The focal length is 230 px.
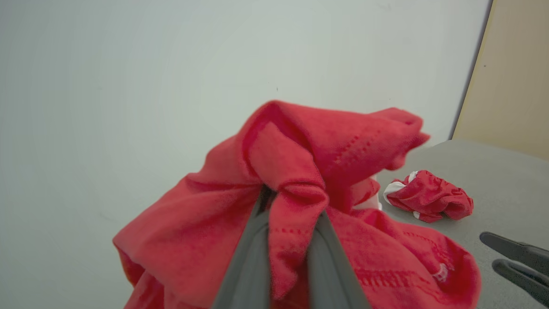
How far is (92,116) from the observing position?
383 millimetres

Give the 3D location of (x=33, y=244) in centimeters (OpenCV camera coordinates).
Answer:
(-41.6, 15.4, 37.8)

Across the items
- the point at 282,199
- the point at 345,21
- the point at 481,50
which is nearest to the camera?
the point at 282,199

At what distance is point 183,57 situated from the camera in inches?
17.32

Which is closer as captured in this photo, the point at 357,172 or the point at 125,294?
the point at 357,172

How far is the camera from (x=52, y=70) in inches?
13.34

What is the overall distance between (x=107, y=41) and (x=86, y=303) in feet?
1.700

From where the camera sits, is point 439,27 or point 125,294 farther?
point 439,27

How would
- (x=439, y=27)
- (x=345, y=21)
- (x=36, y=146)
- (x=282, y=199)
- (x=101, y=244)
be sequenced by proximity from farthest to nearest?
(x=439, y=27) → (x=345, y=21) → (x=101, y=244) → (x=36, y=146) → (x=282, y=199)

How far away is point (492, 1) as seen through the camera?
1106 mm

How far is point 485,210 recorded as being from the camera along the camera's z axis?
486 mm

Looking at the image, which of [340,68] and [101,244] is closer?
[101,244]

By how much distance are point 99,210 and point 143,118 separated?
0.192 metres

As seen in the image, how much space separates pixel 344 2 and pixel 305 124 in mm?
695

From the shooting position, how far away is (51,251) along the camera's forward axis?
1.303ft

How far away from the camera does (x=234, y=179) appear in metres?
0.097

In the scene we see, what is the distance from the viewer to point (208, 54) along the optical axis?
0.464 metres

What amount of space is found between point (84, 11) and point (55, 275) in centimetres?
46.6

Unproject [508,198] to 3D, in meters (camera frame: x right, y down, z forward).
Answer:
(0.585, 0.108, 0.523)

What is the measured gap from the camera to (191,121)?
1.583ft

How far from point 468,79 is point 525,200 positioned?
108.1cm

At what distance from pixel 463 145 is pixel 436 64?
398mm

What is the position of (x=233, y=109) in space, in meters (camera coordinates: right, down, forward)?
(-0.093, -0.102, 0.531)
